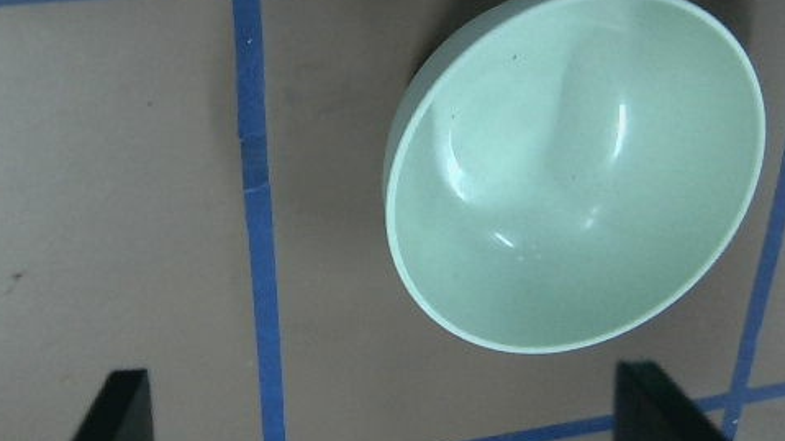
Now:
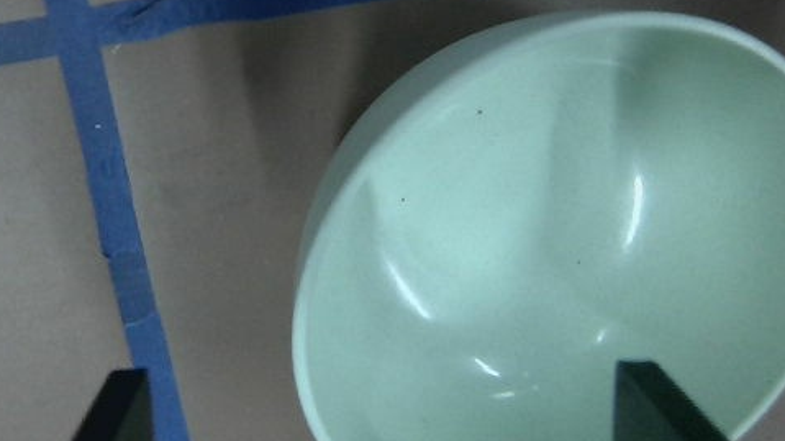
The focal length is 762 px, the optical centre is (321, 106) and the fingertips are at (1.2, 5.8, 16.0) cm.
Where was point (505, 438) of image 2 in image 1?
[515, 287]
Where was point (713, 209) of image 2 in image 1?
[672, 141]
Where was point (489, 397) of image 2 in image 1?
[504, 260]
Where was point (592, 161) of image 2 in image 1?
[590, 101]
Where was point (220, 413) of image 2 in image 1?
[301, 267]
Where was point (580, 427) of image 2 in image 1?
[567, 285]
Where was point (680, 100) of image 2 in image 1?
[656, 58]
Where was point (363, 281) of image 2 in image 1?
[421, 173]
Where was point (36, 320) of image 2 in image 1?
[185, 180]
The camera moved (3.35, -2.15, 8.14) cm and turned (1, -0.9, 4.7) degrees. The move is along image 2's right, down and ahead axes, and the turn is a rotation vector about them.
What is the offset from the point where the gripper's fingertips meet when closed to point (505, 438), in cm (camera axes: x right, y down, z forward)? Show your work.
Same point in image 1: (515, 287)
Lens distortion: small
With the camera's turn undone = (515, 287) rotated by (-1, 0.9, -4.7) degrees = (543, 285)
Parallax in y = 285 − 438 = -153 px
Pixels from centre = 285 − 106 = 179 px
Depth = (focal length × move down − pixels from centre × move ahead) ÷ parallax = (762 × (-2.15) − 179 × 8.14) ÷ (-153) = (-1638.3 − 1457.06) ÷ (-153) = -3095.36 ÷ (-153) = 20.2 cm
Right of the camera = (x − centre x) × depth ÷ focal length = (505 − 321) × 20.2 ÷ 762 = 4.9 cm
Down from the camera = (y − centre y) × depth ÷ focal length = (438 − 106) × 20.2 ÷ 762 = 8.8 cm
From the fingertips = (right, down, depth) − fingertips = (4.9, 8.8, 20.2) − (1.2, 5.8, 16.0) = (3.7, 3.0, 4.2) cm
Between the fingers? no
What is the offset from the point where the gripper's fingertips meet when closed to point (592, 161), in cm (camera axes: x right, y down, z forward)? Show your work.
Same point in image 1: (590, 101)
Lens distortion: small
With the camera's turn undone = (590, 101) rotated by (-1, 0.9, -4.7) degrees = (603, 92)
Parallax in y = 92 − 161 = -69 px
Pixels from centre = 92 − 106 = -14 px
Depth = (focal length × move down − pixels from centre × move ahead) ÷ parallax = (762 × (-2.15) − (-14) × 8.14) ÷ (-69) = (-1638.3 − (-113.96)) ÷ (-69) = -1524.34 ÷ (-69) = 22.1 cm
Right of the camera = (x − centre x) × depth ÷ focal length = (592 − 321) × 22.1 ÷ 762 = 7.9 cm
Down from the camera = (y − centre y) × depth ÷ focal length = (161 − 106) × 22.1 ÷ 762 = 1.6 cm
From the fingertips = (right, down, depth) − fingertips = (7.9, 1.6, 22.1) − (1.2, 5.8, 16.0) = (6.7, -4.2, 6.1) cm
Between the fingers? no
